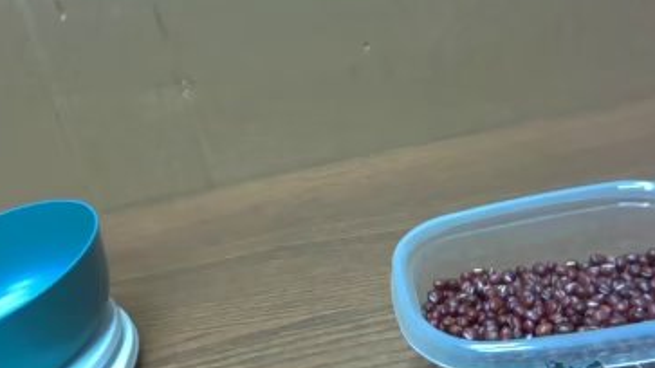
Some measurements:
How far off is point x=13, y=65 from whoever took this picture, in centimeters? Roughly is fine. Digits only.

59

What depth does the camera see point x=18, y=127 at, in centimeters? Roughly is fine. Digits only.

62

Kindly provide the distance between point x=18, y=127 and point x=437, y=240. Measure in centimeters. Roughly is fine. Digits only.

50

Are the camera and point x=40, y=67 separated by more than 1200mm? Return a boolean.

False

